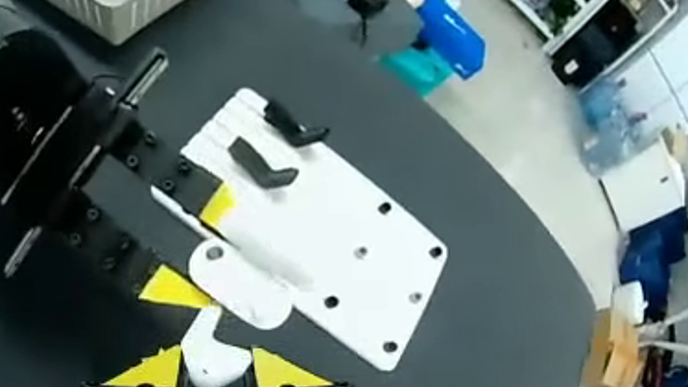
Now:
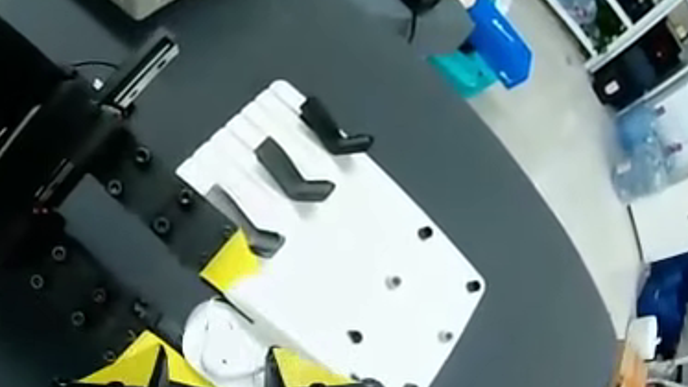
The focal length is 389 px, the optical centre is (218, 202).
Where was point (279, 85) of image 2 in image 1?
[244, 93]
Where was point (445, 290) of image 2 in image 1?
[410, 256]
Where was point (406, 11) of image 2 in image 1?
[356, 17]
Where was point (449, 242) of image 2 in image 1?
[408, 214]
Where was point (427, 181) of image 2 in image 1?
[382, 164]
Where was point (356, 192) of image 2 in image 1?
[318, 176]
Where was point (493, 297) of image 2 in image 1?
[456, 261]
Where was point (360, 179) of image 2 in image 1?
[320, 165]
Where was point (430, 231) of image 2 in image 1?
[389, 206]
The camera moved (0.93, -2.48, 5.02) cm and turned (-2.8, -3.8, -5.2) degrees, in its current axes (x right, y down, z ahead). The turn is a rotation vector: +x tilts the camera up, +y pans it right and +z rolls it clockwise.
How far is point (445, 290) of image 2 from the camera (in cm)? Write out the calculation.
In image 1: (410, 256)
Lens distortion: too large to triangulate
Depth by eye ≈ 31.8 cm
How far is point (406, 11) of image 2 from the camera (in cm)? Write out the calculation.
In image 1: (356, 17)
Lens distortion: too large to triangulate
Depth by eye ≈ 61.4 cm
